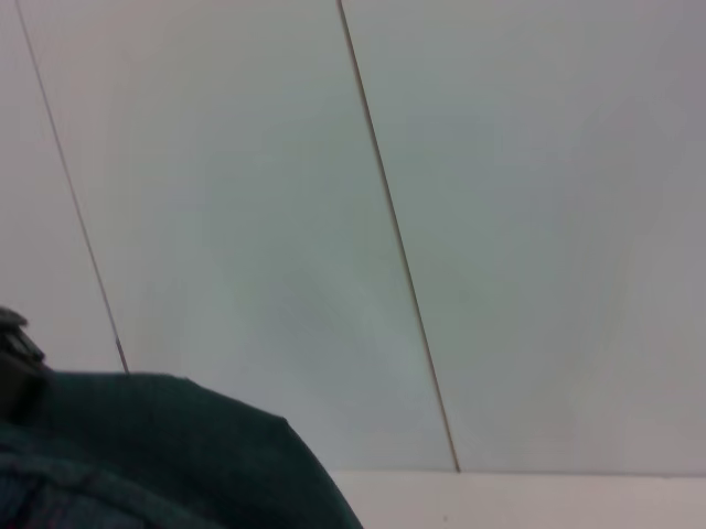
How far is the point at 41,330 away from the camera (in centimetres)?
75.7

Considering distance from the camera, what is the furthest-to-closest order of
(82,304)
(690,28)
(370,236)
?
(82,304) → (370,236) → (690,28)

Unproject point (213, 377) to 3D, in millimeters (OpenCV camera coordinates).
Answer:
(-132, 99, 600)

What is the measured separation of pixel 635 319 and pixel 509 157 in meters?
0.120

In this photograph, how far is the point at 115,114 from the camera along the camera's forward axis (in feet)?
1.977

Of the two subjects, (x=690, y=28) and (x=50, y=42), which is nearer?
(x=690, y=28)

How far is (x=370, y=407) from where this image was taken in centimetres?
50.8

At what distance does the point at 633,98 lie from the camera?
1.178ft

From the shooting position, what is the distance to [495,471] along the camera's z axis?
1.527ft

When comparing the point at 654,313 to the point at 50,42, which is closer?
the point at 654,313

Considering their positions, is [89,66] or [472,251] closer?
[472,251]

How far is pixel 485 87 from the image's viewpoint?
40.3 cm

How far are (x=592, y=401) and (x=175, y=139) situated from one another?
1.257ft

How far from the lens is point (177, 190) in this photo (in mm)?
575

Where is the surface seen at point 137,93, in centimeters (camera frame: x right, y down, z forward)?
(-19.2, -15.0, 57.8)

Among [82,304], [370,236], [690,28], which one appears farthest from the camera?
[82,304]

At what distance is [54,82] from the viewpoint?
0.637 metres

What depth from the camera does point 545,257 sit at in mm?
407

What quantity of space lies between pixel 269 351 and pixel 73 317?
0.932ft

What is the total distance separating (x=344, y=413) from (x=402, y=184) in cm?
19.0

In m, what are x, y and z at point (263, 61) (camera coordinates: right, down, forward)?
(-0.072, -0.151, 0.492)

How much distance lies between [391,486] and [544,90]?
11.54 inches

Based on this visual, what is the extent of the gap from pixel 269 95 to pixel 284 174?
0.059m
